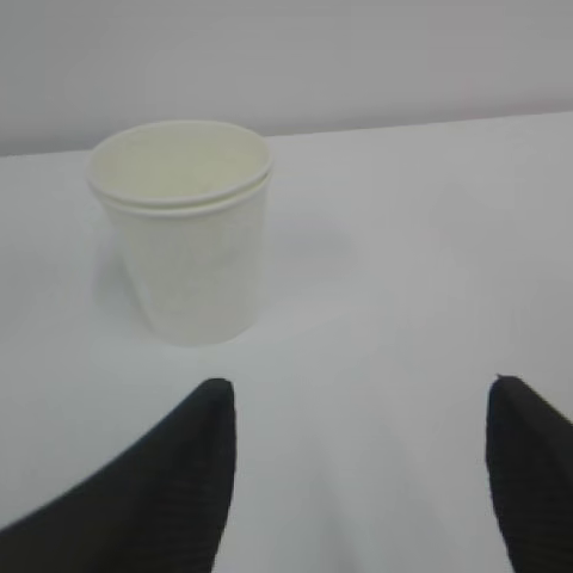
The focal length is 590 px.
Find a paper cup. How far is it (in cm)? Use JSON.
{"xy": [183, 239], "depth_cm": 23.1}
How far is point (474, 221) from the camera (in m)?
0.373
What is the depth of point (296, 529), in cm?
20.5
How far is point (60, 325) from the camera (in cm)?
28.1
